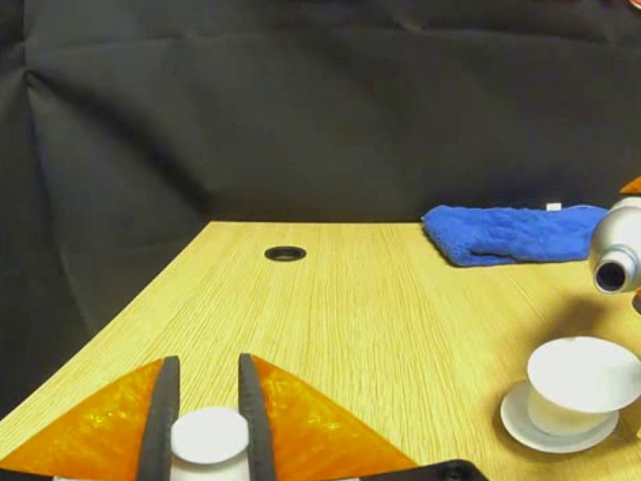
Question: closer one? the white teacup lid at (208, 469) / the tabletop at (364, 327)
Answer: white teacup lid

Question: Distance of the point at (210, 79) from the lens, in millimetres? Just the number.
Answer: 575

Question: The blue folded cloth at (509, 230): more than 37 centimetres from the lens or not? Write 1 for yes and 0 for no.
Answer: 1

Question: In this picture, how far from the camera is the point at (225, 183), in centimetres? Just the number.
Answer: 65

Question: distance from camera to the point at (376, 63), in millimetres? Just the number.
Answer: 574

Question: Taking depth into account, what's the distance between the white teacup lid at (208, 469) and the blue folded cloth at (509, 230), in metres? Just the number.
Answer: 0.56

